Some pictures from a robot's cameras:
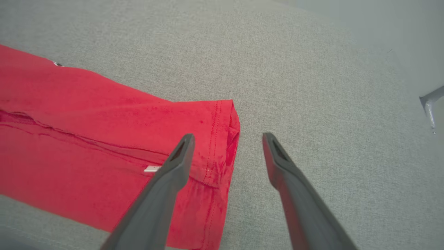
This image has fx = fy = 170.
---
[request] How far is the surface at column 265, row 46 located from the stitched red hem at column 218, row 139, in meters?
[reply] 0.184
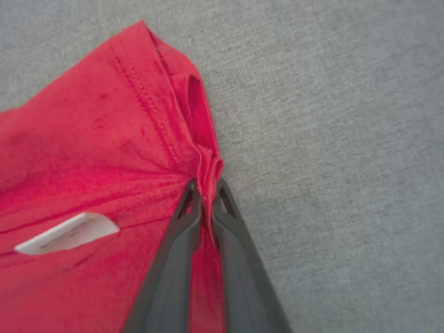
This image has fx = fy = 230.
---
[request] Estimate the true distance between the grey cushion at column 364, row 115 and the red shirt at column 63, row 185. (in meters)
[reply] 0.142
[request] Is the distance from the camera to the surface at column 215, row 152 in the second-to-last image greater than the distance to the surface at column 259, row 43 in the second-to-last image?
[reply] nope
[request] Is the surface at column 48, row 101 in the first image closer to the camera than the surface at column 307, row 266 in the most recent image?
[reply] nope
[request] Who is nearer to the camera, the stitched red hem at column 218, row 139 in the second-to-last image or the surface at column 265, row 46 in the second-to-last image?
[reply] stitched red hem at column 218, row 139 in the second-to-last image
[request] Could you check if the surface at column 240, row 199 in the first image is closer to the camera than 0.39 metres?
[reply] yep
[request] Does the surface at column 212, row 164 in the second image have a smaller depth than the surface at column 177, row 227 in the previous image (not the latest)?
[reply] yep
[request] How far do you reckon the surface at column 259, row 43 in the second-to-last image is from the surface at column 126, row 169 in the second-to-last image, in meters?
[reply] 0.254
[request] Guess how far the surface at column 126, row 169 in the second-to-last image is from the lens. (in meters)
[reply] 0.170
